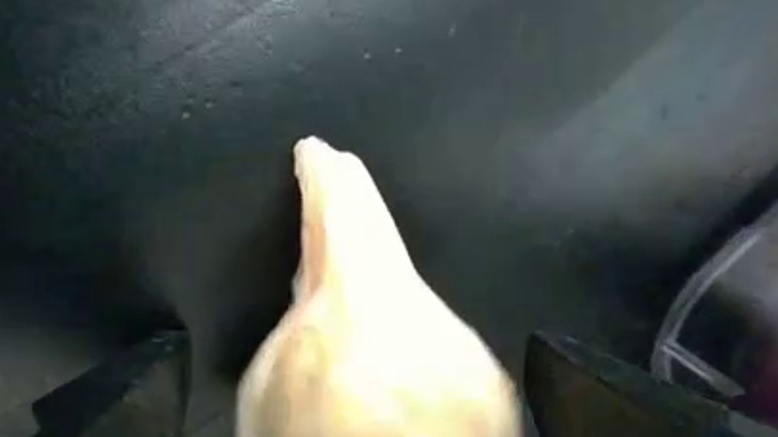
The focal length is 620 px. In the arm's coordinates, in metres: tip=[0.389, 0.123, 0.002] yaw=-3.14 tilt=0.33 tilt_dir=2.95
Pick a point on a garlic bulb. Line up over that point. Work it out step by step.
Garlic bulb: pixel (378, 401)
Where the gripper would land: (364, 363)
Offset right in the image ≈ -0.005 m, after correcting for the viewing angle (in raw pixels, the point is right of the landing spot)
Offset up in the image ≈ 0.004 m
Image right, in the arm's axes = (cos(yaw), sin(yaw)) = (cos(-3.14), sin(-3.14)) = (-1.000, -0.002)
Image up, in the arm's axes = (-sin(yaw), cos(yaw)) = (0.002, -1.000)
Move = offset right × image right + offset up × image up = -0.005 × (-1.000, -0.002) + 0.004 × (0.002, -1.000) = (0.005, -0.004) m
Goal = tip + move = (0.389, 0.123) + (0.005, -0.004) = (0.394, 0.119) m
Length of the move = √(0.005² + (-0.004)²) = 0.006 m
Already lined up (within 0.02 m)? 0.006 < 0.02, so yes
